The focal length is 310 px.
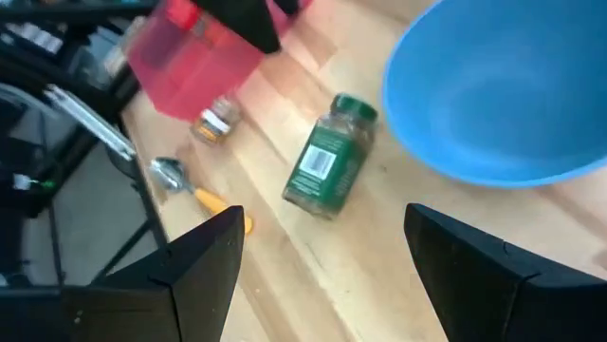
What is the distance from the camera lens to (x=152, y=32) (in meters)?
0.47

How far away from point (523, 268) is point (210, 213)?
0.35 metres

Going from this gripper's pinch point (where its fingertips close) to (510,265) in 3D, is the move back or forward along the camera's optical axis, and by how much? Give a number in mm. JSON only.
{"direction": "back", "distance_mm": 45}

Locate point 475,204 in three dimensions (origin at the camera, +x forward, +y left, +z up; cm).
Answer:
(23.8, -13.5, -2.8)

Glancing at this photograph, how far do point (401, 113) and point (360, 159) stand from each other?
6.5 centimetres

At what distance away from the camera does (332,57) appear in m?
0.35

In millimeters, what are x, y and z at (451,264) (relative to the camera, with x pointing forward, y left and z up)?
(80, -39, -25)

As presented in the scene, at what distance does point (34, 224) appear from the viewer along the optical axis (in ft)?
1.98

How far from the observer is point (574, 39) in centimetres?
20.6

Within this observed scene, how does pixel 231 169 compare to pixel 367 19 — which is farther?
pixel 231 169

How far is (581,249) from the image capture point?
7.90 inches

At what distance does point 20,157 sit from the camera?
2632 mm

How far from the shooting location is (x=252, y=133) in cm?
37.9

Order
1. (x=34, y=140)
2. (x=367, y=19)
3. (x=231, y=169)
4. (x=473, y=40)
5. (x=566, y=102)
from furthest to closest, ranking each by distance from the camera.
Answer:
1. (x=34, y=140)
2. (x=231, y=169)
3. (x=367, y=19)
4. (x=473, y=40)
5. (x=566, y=102)

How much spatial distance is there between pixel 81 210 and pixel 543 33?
2.166ft

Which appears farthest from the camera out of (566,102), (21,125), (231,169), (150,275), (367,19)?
(21,125)

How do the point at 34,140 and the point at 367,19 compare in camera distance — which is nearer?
the point at 367,19

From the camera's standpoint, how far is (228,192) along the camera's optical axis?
370 millimetres

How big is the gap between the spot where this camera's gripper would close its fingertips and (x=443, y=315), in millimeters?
44

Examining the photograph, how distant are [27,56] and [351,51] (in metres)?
0.46

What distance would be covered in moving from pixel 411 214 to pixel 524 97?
199mm

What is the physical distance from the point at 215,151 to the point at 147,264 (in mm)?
348

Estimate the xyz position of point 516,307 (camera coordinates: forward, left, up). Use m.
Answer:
(0.060, -0.042, -0.027)

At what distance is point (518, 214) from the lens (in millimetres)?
223

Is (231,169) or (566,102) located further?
(231,169)

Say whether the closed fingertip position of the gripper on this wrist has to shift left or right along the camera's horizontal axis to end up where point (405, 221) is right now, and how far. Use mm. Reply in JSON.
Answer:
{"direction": "right", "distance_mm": 26}

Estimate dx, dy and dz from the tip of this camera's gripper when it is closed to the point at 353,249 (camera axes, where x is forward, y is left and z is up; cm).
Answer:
(16.7, -3.5, -5.3)
